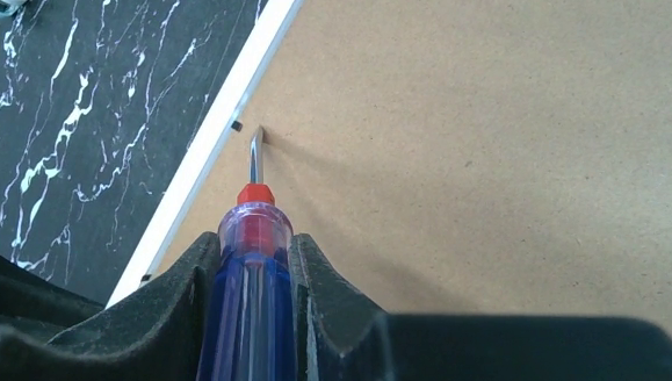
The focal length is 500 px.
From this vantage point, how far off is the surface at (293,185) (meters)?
Close to 0.235 m.
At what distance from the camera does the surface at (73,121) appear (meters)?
Estimated at 0.343 m.
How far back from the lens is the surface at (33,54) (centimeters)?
Looks like 38.3 cm.
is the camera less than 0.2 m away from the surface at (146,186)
No
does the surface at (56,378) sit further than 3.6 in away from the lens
No
